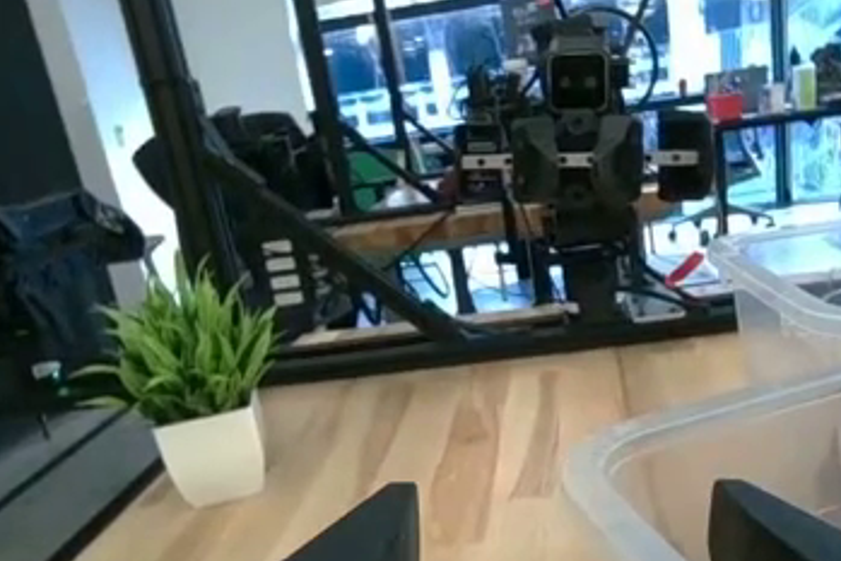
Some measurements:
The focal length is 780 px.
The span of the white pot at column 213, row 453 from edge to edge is 6.5 cm.
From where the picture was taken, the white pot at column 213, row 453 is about 52.8 cm away.
